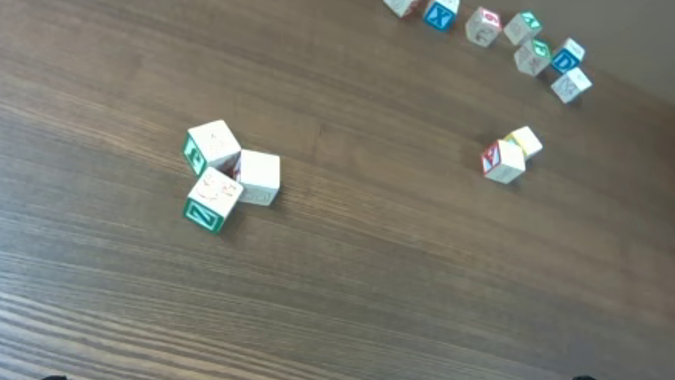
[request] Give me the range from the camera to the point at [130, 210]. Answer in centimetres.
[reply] ~35 cm
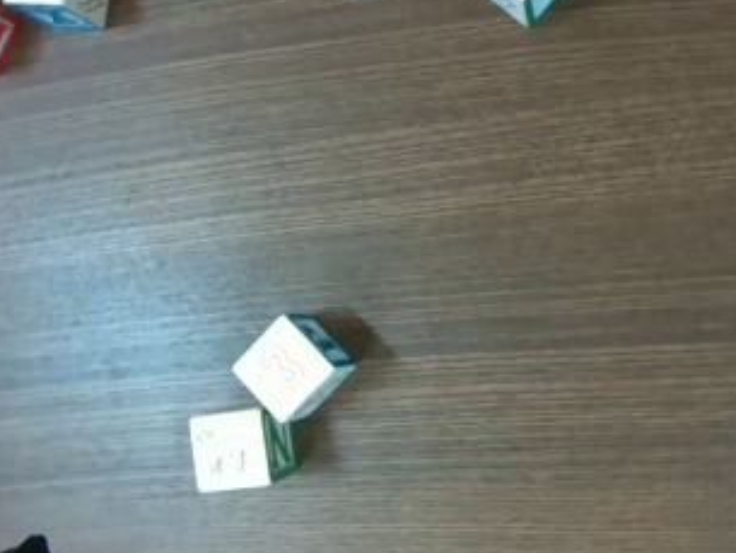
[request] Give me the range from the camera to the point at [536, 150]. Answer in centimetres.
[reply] ~31 cm
